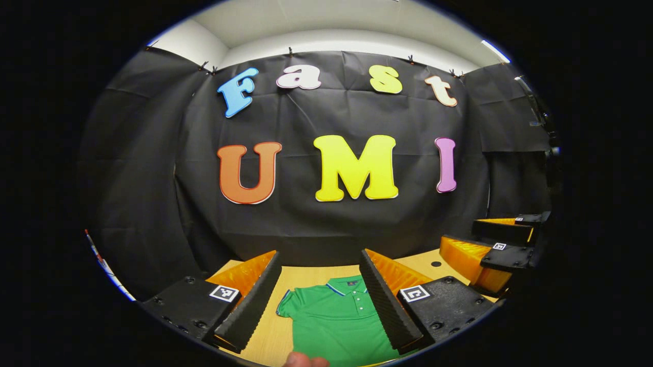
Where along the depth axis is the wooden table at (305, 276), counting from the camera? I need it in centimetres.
54 cm.
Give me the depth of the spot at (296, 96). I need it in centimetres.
Depth: 65 cm.
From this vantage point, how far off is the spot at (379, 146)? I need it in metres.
Around 0.63 m.
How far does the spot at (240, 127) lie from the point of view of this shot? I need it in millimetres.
Roughly 634 mm from the viewpoint.
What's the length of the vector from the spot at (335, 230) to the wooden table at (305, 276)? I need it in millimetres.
Straight line: 246 mm.
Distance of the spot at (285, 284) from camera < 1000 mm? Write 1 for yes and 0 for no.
1
